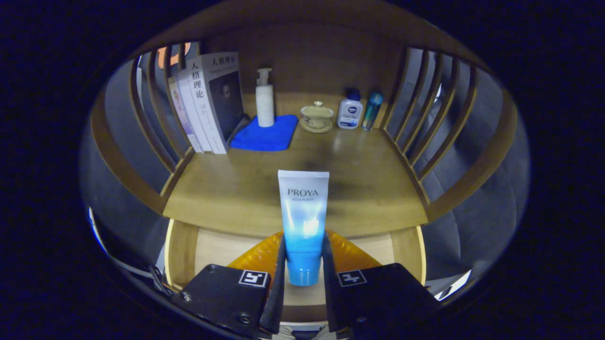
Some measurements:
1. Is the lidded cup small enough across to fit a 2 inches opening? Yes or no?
no
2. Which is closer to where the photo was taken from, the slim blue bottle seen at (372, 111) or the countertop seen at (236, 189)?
The countertop, by the look of it.
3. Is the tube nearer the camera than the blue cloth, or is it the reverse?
Looks like the tube.
